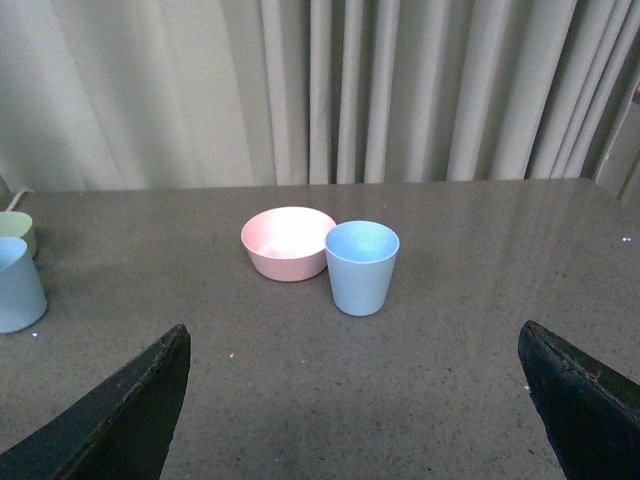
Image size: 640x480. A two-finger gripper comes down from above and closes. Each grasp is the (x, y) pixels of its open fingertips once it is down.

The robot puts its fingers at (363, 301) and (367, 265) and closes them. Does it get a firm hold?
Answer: Yes

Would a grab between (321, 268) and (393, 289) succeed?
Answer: Yes

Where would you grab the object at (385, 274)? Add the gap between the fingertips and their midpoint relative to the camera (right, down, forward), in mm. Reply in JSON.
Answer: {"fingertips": [[317, 272], [403, 281]], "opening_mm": 89, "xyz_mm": [40, 33, 411]}

